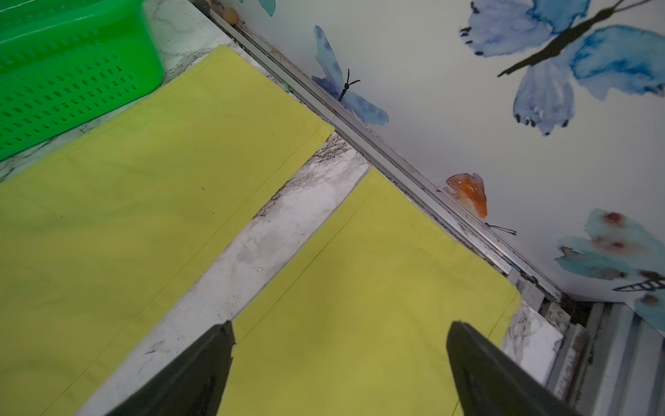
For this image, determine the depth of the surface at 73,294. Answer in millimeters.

186

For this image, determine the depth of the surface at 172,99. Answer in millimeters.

266

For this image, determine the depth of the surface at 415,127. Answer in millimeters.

273

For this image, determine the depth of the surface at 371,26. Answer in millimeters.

233

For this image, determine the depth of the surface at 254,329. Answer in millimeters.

192

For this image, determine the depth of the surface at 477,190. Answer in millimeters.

268

